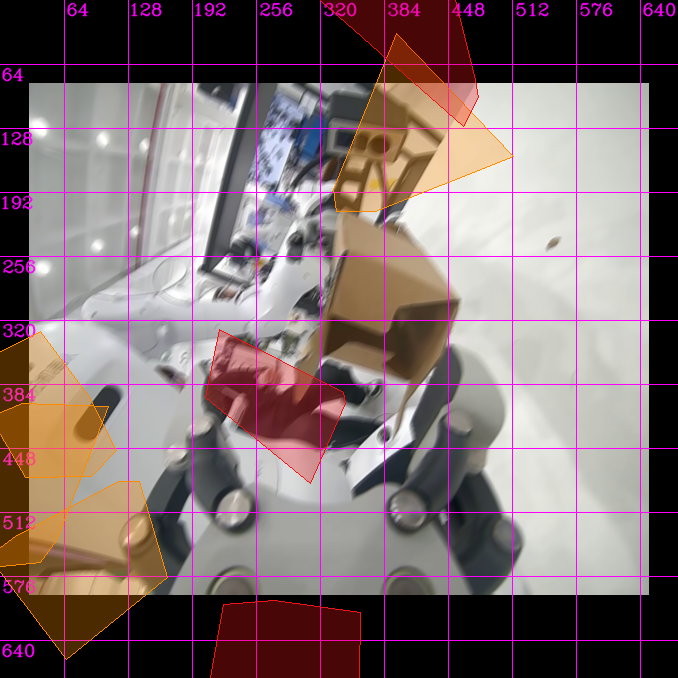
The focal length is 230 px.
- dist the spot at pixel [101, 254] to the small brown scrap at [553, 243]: 5.41 m
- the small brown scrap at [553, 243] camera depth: 0.24 m
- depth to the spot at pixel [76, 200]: 2.96 m
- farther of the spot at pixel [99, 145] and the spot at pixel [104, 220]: the spot at pixel [104, 220]
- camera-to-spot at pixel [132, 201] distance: 3.96 m
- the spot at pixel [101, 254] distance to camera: 3.71 m
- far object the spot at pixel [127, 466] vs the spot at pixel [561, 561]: the spot at pixel [127, 466]
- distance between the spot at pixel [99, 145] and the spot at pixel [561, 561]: 5.25 m
